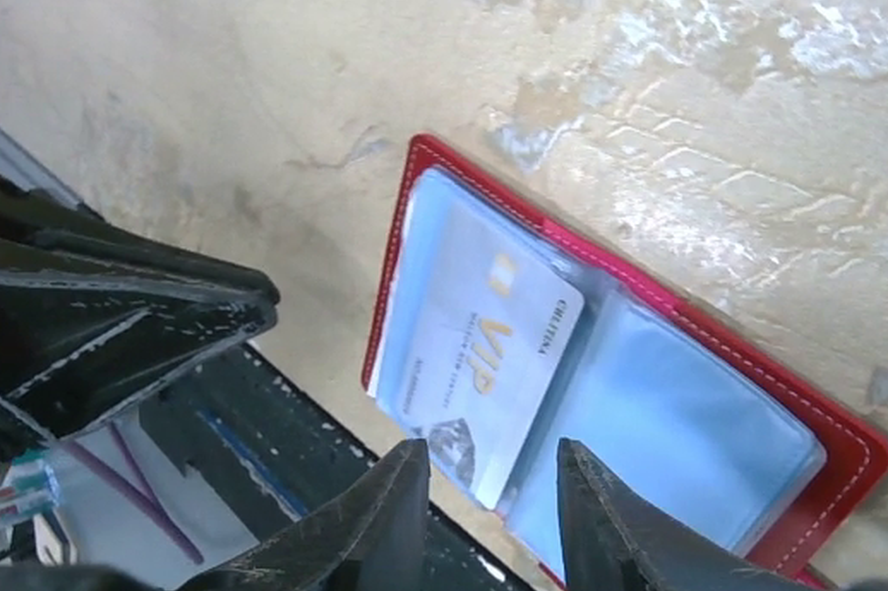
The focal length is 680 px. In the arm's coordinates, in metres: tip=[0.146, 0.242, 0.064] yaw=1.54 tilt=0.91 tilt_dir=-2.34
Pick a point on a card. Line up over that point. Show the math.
Card: pixel (499, 316)
Spot straight below the gripper: (602, 404)
Offset right in the picture ≈ -0.036 m
Offset up in the picture ≈ 0.019 m
Picture right, in the arm's axes = (cos(yaw), sin(yaw)) = (cos(1.54), sin(1.54)) = (0.031, 1.000)
Picture up, in the arm's axes = (-sin(yaw), cos(yaw)) = (-1.000, 0.031)
Move = offset right × picture right + offset up × picture up = -0.036 × (0.031, 1.000) + 0.019 × (-1.000, 0.031) = (-0.020, -0.035) m
Goal = tip + move = (0.146, 0.242) + (-0.020, -0.035) = (0.126, 0.207) m
Length of the move = √((-0.020)² + (-0.035)²) = 0.040 m
Already lined up (within 0.02 m)? 0.040 ≥ 0.02, so no
